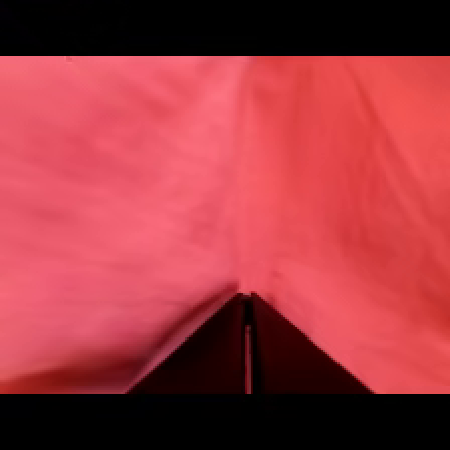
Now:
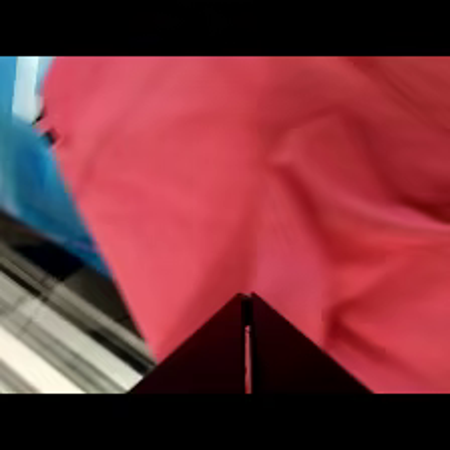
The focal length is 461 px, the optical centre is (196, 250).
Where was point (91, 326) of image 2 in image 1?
out of view
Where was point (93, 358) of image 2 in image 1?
out of view
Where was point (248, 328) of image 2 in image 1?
on the gripper
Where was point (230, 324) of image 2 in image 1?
on the gripper
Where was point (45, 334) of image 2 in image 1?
out of view
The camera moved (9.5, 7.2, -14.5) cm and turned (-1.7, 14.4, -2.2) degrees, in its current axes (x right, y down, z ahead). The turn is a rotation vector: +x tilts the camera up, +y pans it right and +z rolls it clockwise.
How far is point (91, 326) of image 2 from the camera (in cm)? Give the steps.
Match in image 1: out of view, so can't triangulate
Depth ~ 42.1 cm
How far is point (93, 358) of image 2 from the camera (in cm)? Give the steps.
Match in image 1: out of view, so can't triangulate
Depth ~ 42.9 cm
